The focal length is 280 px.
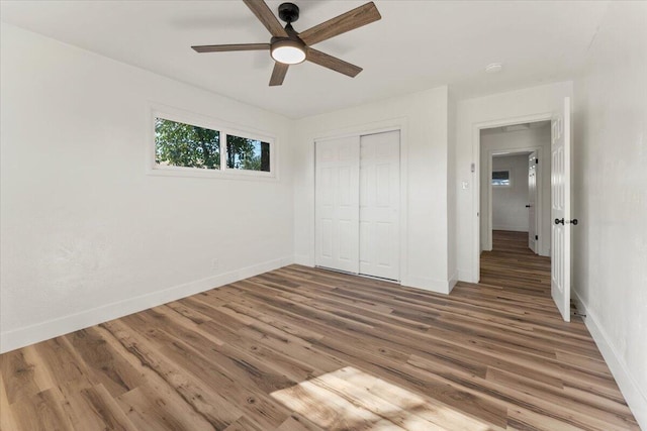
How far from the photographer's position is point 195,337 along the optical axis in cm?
237

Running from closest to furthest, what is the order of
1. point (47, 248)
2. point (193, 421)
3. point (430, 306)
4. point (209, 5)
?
point (193, 421)
point (209, 5)
point (47, 248)
point (430, 306)

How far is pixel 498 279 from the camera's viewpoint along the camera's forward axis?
3949 mm

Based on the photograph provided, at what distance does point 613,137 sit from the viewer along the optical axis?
191 cm

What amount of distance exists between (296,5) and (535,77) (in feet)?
9.04

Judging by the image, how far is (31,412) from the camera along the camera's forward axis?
1562 millimetres

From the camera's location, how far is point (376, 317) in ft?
9.01

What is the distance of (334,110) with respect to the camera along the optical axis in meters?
4.26

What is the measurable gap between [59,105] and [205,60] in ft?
4.28

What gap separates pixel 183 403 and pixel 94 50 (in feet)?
9.96

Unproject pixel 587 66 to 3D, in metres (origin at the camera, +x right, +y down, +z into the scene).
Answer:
(2.53, -1.43, 2.69)

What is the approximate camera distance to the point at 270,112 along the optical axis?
4.34 meters

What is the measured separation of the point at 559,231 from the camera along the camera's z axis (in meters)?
2.76

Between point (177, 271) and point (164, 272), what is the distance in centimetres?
15

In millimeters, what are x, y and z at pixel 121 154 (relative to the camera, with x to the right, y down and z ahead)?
(-2008, -604, 2795)

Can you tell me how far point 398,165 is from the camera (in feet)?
12.5

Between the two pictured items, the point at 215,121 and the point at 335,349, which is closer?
the point at 335,349

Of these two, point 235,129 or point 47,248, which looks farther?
point 235,129

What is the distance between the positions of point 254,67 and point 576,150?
357cm

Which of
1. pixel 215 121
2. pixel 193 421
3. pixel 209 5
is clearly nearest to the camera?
pixel 193 421

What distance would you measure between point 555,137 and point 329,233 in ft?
10.0

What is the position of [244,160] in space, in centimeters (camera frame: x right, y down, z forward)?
(-115, -79, 405)
